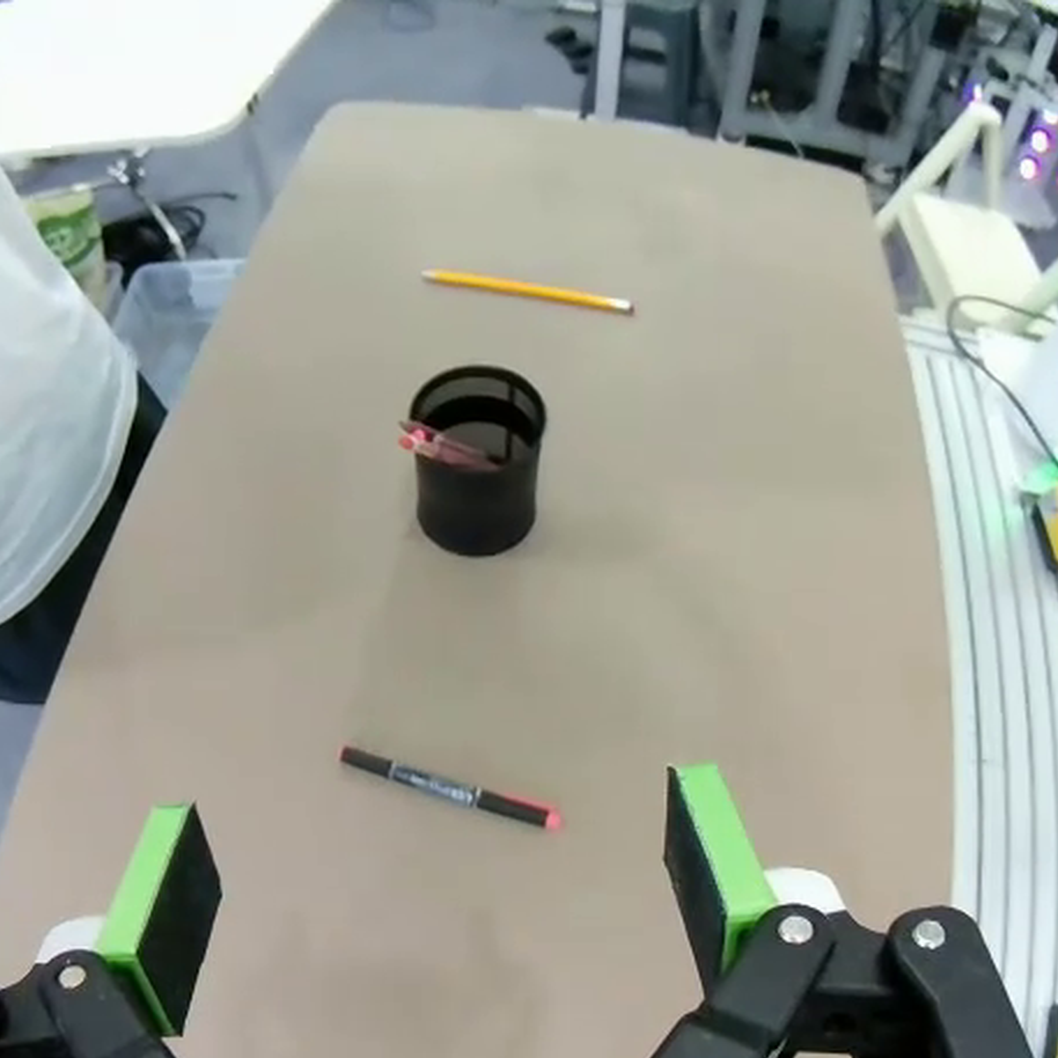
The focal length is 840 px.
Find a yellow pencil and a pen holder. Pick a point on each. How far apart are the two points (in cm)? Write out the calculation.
Yellow pencil: at (459, 278), depth ≈ 68.7 cm
Pen holder: at (475, 508), depth ≈ 51.3 cm
Offset in the image plane ≈ 21.2 cm
Depth offset = 68.7 - 51.3 = 17.4 cm
Straight-line distance = √(offset in the image plane² + depth offset²) = √(21.2² + 17.4²) = 27.4 cm
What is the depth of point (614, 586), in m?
0.547
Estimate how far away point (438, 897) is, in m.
0.458
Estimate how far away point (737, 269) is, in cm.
69.2
